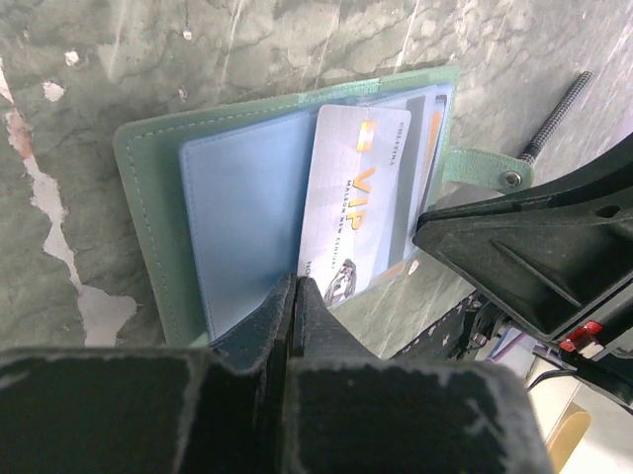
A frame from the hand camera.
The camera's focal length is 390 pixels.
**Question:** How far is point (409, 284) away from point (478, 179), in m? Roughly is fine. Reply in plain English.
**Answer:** Somewhere around 0.08m.

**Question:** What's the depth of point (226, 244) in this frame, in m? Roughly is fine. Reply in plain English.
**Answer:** Around 0.12m.

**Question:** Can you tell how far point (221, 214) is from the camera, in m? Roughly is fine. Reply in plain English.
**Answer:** The camera is 0.12m from point (221, 214).

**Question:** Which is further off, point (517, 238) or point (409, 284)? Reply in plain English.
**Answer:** That would be point (409, 284).

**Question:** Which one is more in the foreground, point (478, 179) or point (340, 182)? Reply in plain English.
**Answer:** Point (340, 182) is the nearer one.

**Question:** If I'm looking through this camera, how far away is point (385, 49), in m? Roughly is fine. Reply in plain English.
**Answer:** Roughly 0.15m.

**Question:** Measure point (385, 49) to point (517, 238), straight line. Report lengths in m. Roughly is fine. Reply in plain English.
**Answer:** Straight line: 0.10m.

